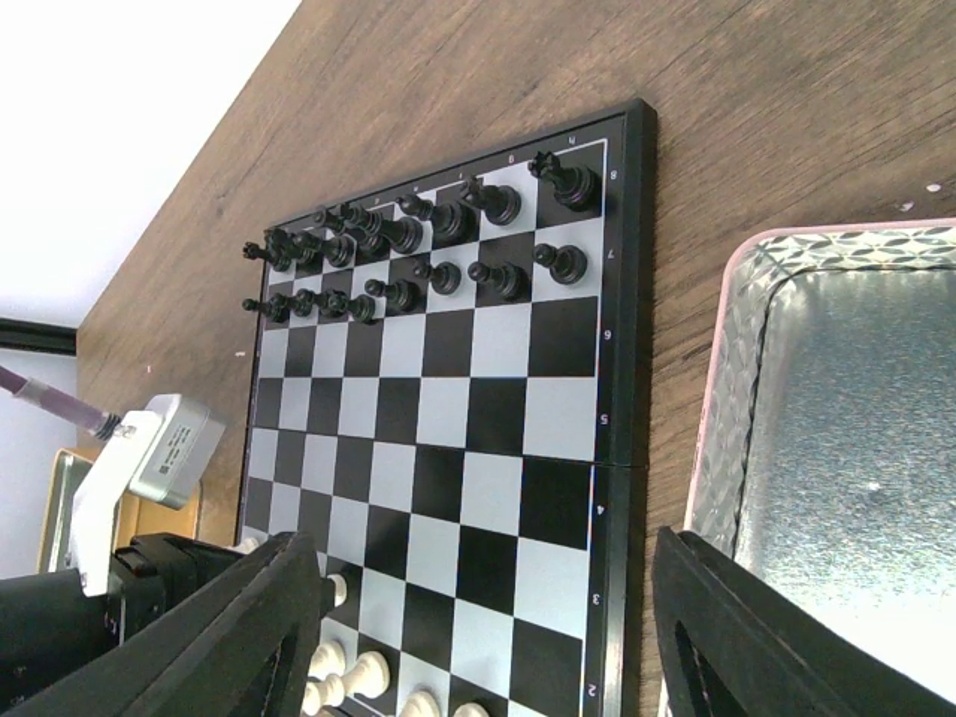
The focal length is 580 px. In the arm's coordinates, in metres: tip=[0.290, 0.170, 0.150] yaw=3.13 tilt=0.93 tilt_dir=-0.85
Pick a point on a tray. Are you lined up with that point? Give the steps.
Tray: at (825, 484)
Going straight down, the gripper lands at: (746, 525)
Gap right in the picture ≈ 0.022 m
Gap up in the picture ≈ 0.012 m
Picture right, in the arm's axes = (cos(yaw), sin(yaw)) = (cos(3.13), sin(3.13)) = (-1.000, 0.012)
Picture up, in the arm's axes = (-sin(yaw), cos(yaw)) = (-0.012, -1.000)
Move = gap right · picture right + gap up · picture up = 0.022 · (-1.000, 0.012) + 0.012 · (-0.012, -1.000) = (-0.022, -0.012) m
Goal = tip + move = (0.290, 0.170) + (-0.022, -0.012) = (0.268, 0.158) m
Length of the move = √((-0.022)² + (-0.012)²) = 0.025 m
Lined up (within 0.02 m)? 0.025 ≥ 0.02, so no
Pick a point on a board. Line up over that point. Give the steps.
Board: at (453, 441)
Going straight down, the gripper lands at: (746, 525)
Gap right in the picture ≈ -0.121 m
Gap up in the picture ≈ 0.031 m
Picture right, in the arm's axes = (cos(yaw), sin(yaw)) = (cos(3.13), sin(3.13)) = (-1.000, 0.012)
Picture up, in the arm's axes = (-sin(yaw), cos(yaw)) = (-0.012, -1.000)
Move = gap right · picture right + gap up · picture up = -0.121 · (-1.000, 0.012) + 0.031 · (-0.012, -1.000) = (0.121, -0.032) m
Goal = tip + move = (0.290, 0.170) + (0.121, -0.032) = (0.411, 0.138) m
Length of the move = √(0.121² + (-0.032)²) = 0.125 m
Lined up before moving (within 0.02 m)? 0.125 ≥ 0.02, so no
